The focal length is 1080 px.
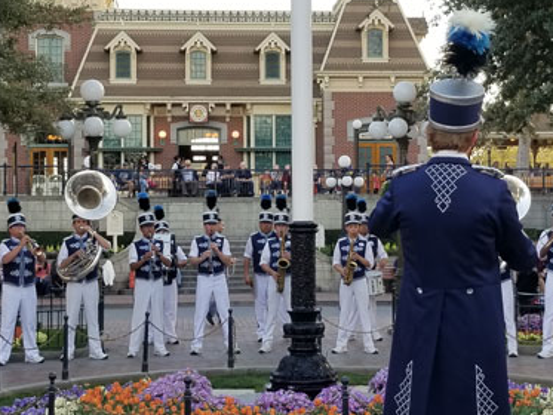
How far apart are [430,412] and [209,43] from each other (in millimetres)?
42470

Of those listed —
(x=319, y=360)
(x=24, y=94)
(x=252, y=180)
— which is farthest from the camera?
(x=252, y=180)

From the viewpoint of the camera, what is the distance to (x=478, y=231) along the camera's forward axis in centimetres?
518

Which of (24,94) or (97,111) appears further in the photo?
(24,94)

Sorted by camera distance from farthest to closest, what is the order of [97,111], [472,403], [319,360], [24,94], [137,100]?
[137,100]
[24,94]
[97,111]
[319,360]
[472,403]

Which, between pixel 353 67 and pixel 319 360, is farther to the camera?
pixel 353 67

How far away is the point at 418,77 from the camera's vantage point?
46.7 metres

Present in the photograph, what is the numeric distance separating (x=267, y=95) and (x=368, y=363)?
31538 mm

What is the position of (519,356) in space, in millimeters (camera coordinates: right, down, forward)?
(3704, 2269, 16377)

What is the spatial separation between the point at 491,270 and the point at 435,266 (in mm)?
288

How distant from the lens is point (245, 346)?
1782 centimetres

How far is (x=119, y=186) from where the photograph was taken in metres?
36.6

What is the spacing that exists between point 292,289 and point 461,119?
18.0ft

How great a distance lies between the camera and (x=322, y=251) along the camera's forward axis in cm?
3231

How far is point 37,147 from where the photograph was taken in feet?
152

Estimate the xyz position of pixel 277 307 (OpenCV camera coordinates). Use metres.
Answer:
(0.02, 1.61, 17.35)

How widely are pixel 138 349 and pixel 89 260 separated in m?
1.84

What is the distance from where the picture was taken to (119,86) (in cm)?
4575

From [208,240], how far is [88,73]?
3047 centimetres

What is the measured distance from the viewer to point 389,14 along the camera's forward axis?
4705 cm

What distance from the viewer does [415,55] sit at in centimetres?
4712

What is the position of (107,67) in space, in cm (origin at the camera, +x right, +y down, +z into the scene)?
(-720, -596, 4622)

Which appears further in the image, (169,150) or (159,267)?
(169,150)
